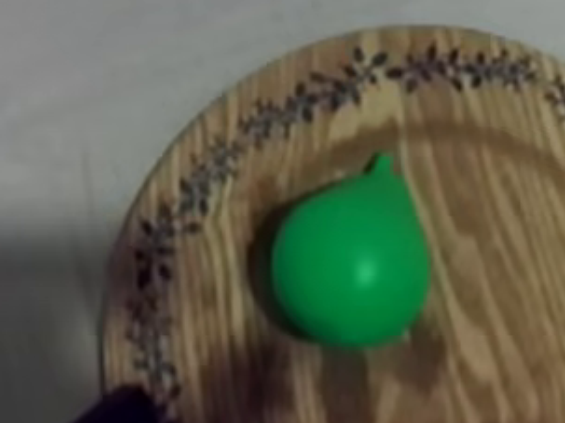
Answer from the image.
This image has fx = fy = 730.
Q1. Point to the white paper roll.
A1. No white paper roll in view, so I can't say.

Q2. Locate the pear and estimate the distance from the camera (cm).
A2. (347, 259), 31 centimetres

